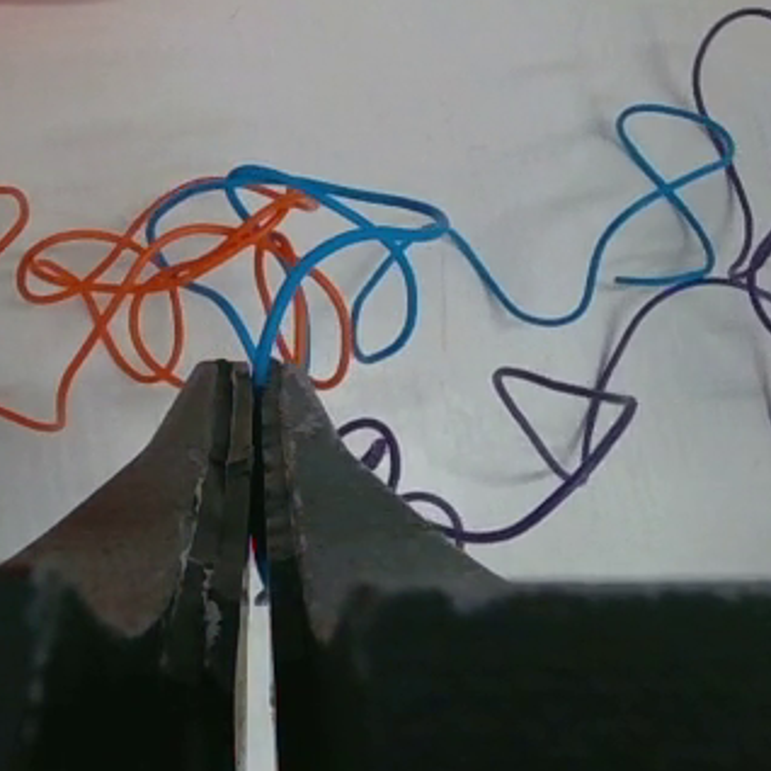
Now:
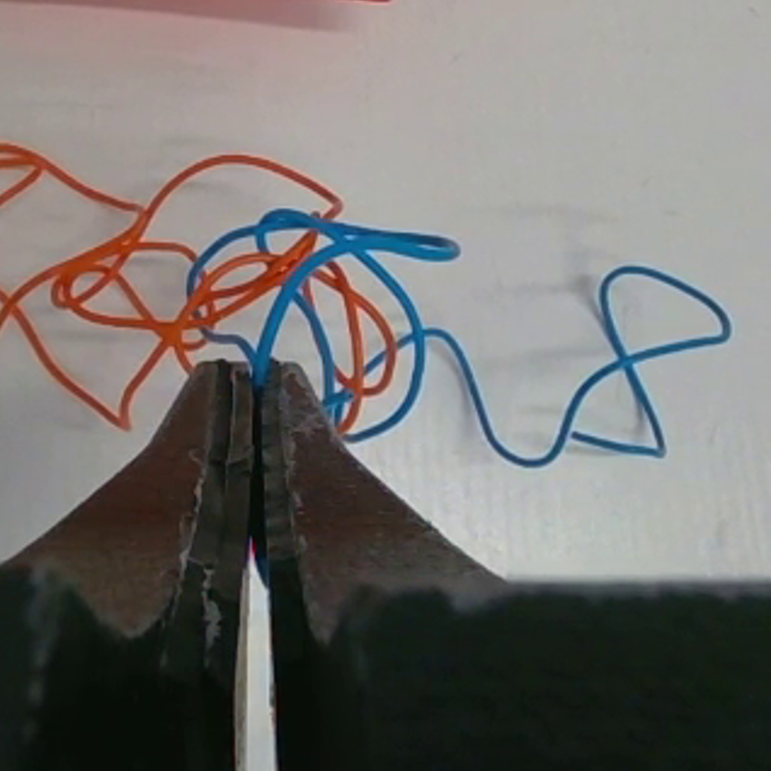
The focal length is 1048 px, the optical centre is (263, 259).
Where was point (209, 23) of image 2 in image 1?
out of view
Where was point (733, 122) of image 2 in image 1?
[535, 43]
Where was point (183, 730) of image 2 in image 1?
on the gripper
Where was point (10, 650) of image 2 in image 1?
on the gripper
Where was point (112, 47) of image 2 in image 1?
out of view
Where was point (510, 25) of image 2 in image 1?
out of view
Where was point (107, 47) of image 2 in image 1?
out of view
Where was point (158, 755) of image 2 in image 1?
on the gripper
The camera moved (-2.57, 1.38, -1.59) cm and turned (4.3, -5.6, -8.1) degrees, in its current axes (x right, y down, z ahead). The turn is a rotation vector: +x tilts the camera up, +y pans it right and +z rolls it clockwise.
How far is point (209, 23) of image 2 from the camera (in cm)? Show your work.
Same point in image 1: out of view, so can't triangulate
Depth by eye ≈ 27.4 cm
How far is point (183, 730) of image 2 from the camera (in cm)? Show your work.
Same point in image 1: it moves with the camera, so can't triangulate
Depth by eye ≈ 5.1 cm
